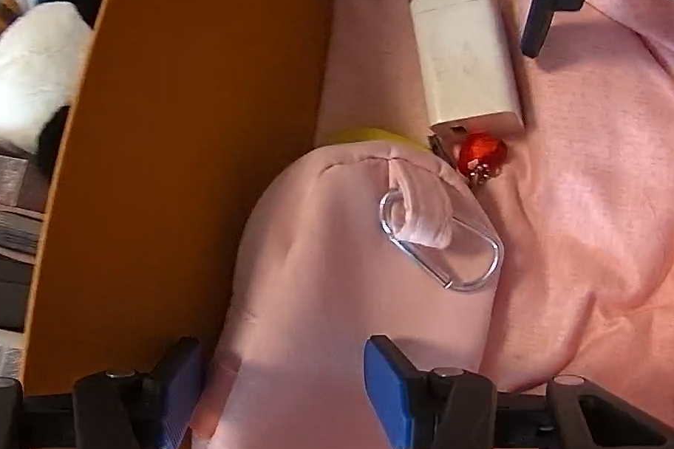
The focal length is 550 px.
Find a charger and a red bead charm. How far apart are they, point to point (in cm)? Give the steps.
Charger: at (470, 58), depth ~ 17.5 cm
Red bead charm: at (485, 154), depth ~ 18.0 cm
Offset in the image plane ~ 3.3 cm
Depth offset = 18.0 - 17.5 = 0.5 cm
Distance = sqrt(offset in the image plane**2 + depth offset**2) = sqrt(3.3**2 + 0.5**2) = 3.3 cm
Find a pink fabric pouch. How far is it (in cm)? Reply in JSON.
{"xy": [344, 302], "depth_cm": 15.1}
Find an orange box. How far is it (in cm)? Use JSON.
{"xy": [211, 58], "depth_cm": 16.2}
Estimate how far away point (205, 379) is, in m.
0.148
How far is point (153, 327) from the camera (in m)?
0.147
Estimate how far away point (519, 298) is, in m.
0.170
